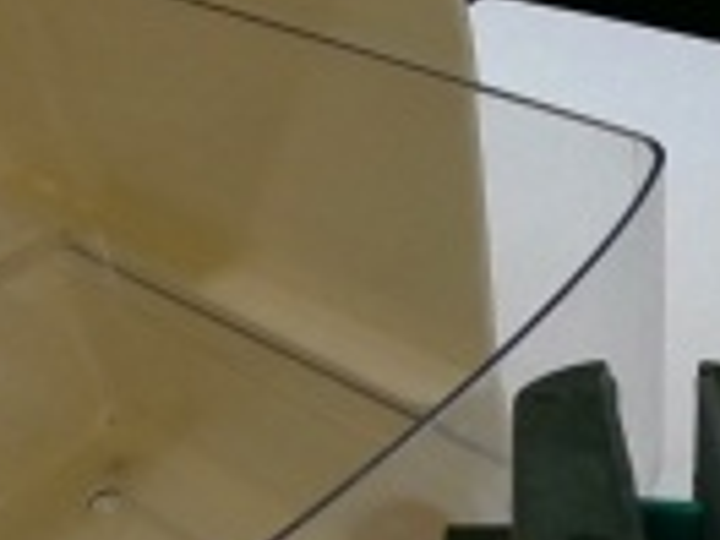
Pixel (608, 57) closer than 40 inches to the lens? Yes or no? yes
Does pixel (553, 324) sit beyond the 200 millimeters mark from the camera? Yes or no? no
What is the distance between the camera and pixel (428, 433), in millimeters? roughly 116 millimeters
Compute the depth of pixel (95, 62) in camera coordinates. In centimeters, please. roughly 25.9 centimeters
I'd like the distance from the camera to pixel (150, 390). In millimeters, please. roughly 327 millimeters
